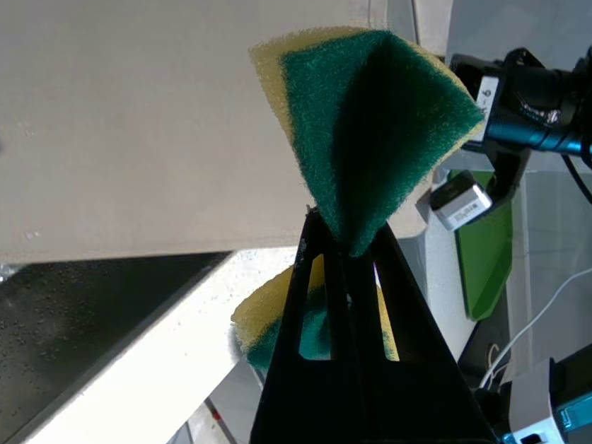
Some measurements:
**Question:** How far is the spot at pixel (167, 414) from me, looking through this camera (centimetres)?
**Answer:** 37.6 cm

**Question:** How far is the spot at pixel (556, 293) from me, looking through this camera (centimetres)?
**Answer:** 107.5 cm

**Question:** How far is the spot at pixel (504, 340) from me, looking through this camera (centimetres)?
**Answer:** 111.5 cm

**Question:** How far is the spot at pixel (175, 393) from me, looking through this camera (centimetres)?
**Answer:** 38.1 cm

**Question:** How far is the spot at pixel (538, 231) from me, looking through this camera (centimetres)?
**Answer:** 103.0 cm

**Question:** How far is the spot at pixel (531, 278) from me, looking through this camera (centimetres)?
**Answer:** 109.7 cm

